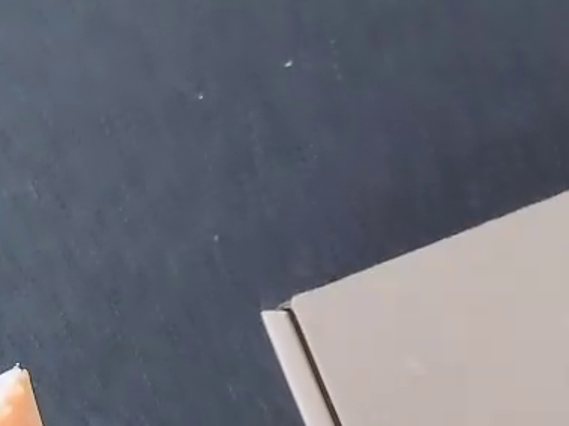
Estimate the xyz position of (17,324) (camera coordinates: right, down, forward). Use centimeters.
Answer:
(-10.0, 4.0, 28.8)

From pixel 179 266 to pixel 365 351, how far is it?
0.399 ft

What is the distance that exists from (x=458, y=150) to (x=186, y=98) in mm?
103

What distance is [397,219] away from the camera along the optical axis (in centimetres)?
29.0

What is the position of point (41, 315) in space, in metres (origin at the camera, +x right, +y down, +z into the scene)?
(-0.090, 0.036, 0.289)

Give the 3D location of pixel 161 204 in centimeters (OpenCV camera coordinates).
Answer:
(-4.5, -0.3, 29.7)

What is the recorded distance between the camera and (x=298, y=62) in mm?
309

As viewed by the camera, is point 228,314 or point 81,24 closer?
point 228,314

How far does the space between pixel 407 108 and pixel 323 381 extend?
14.7cm

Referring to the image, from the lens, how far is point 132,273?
291mm

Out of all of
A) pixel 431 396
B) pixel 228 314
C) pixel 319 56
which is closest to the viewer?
pixel 431 396

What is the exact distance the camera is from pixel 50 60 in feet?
1.040

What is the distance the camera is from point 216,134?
30.3 centimetres

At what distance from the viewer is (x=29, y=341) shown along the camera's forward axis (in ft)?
0.940

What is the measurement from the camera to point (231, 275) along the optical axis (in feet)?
0.947

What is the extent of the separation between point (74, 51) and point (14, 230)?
75 millimetres

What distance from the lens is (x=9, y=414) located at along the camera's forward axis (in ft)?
0.374

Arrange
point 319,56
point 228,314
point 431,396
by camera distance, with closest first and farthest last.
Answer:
point 431,396 → point 228,314 → point 319,56

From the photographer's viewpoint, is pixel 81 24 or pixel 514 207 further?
pixel 81 24

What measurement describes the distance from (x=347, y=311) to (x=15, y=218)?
0.163 meters

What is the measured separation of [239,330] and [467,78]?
0.126 metres

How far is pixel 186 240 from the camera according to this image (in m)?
0.293

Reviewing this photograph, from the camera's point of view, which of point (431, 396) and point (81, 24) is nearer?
point (431, 396)
